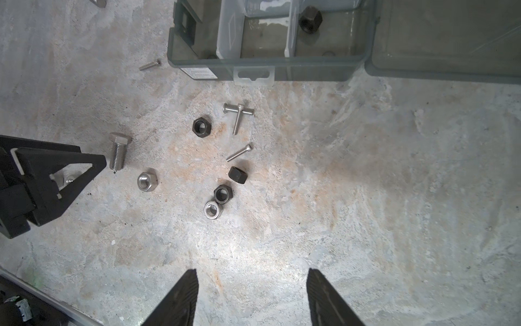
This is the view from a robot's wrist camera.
1. If the lid started tipping sideways toward the black nut near (x=310, y=21), which side of the lid, left or right as the camera sees it, would need a brace?
left
2. Judged from the camera's view, is the sentence 'the lid is not on the gripper's left' true or false?
true
3. Would the lens need a longer focus distance for the lid than for the silver nut near (x=147, y=179)?
no
4. Does moving the silver nut near (x=147, y=179) a short way to the right in the image take it farther from the thin screw near (x=247, y=148)?
no
5. If a hand at the photo's centre retreats from the silver nut near (x=147, y=179), does it go right or left?
right
6. Which edge of the black nut near (x=310, y=21), left or right as the camera sees it, should a person grab to hold it at the end nearest the gripper?
left
